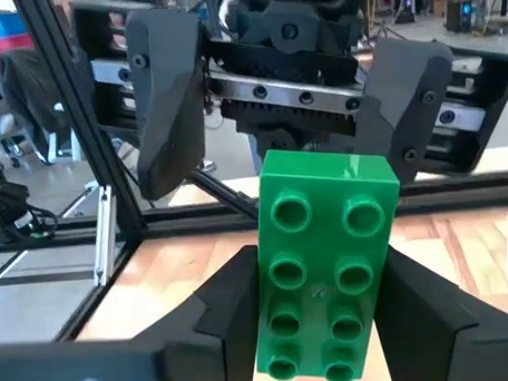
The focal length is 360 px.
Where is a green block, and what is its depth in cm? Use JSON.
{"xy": [316, 301], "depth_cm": 9.0}
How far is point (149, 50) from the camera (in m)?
0.145
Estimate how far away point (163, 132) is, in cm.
12.7
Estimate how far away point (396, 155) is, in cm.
15.2
